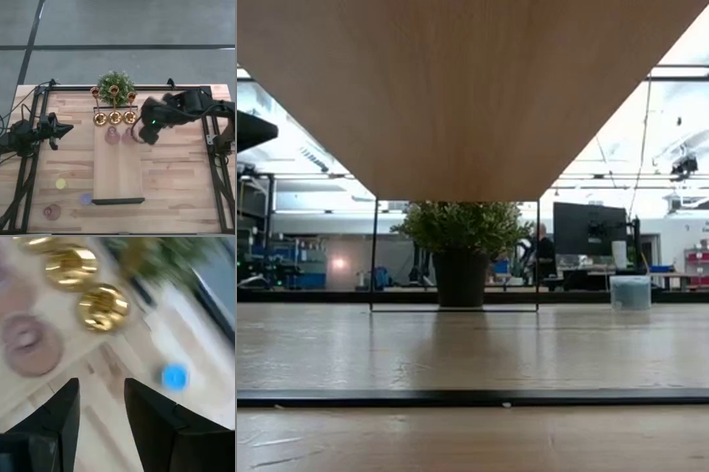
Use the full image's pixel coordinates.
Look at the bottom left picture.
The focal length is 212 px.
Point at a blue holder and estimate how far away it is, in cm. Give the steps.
Position in the image: (174, 376)
Edge pixels: (159, 376), (188, 376)
Span in pixels = 188 - 159 = 29 px
Actual span: about 5.6 cm
Distance from the camera = focal length * actual span / span in pixels = 212 * 5.6 / 29 = 40.9 cm
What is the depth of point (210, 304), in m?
0.451
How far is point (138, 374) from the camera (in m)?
0.420
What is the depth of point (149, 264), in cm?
29.8
